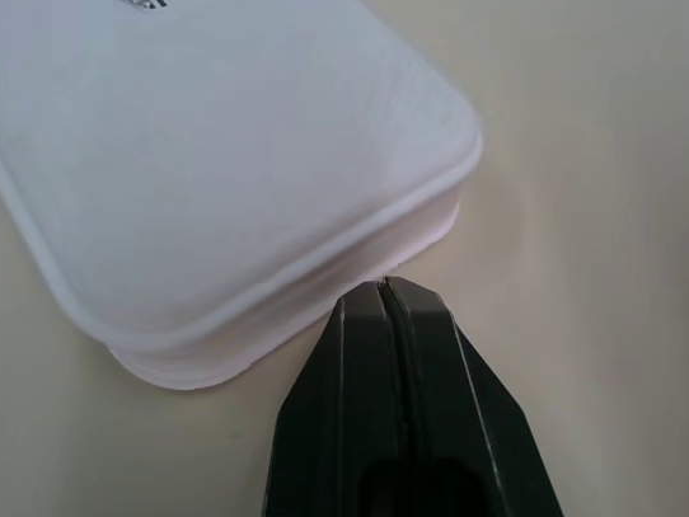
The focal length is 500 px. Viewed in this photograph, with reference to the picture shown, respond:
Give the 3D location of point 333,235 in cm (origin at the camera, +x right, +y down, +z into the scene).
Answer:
(-0.2, -0.4, 9.0)

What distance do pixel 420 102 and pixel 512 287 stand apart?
0.044 meters

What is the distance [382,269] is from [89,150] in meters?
0.061

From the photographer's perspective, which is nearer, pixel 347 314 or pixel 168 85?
pixel 347 314

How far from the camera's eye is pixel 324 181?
0.093 metres

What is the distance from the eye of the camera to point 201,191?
91 millimetres

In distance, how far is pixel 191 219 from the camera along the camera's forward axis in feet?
0.287

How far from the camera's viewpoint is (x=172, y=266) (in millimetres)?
80

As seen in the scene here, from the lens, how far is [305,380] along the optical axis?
0.211 ft

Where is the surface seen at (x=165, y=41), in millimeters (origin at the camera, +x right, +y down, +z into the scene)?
(-38, -46, 105)

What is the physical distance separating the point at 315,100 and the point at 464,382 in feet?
0.206

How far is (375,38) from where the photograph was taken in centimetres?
10.9

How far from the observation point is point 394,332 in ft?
0.232

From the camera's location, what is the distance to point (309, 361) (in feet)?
0.221

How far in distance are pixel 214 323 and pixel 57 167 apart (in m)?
0.046

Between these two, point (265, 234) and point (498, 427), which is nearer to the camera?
point (498, 427)

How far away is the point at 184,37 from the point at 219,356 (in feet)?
0.221

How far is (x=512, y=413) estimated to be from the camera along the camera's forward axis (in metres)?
0.060

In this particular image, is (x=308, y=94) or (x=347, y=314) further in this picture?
(x=308, y=94)

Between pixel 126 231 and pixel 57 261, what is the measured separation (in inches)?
0.45

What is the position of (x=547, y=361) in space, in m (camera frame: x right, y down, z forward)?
(0.041, 0.021, 0.100)
